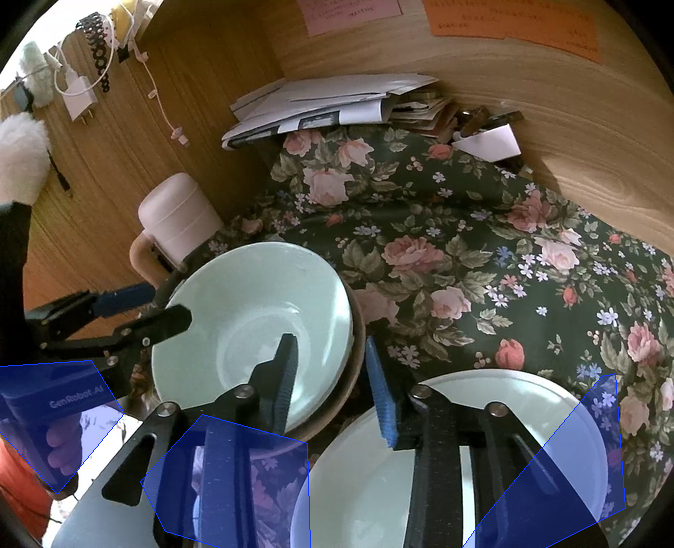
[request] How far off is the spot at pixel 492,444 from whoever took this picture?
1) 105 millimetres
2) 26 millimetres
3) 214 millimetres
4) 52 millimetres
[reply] 4
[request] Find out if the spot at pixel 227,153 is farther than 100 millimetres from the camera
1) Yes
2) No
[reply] 1
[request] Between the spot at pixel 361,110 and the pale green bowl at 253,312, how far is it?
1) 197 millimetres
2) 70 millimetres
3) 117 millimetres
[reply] 1
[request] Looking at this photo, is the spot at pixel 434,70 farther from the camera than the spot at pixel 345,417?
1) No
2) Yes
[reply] 2
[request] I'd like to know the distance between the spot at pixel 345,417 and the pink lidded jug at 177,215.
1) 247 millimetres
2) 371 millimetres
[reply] 1
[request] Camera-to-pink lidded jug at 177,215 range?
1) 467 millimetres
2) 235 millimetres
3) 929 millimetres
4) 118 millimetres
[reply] 2
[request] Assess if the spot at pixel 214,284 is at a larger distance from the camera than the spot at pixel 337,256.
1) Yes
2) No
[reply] 2
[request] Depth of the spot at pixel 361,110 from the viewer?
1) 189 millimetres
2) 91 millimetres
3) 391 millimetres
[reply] 1
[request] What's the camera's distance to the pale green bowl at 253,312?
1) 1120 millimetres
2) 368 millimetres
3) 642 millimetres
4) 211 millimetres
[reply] 4
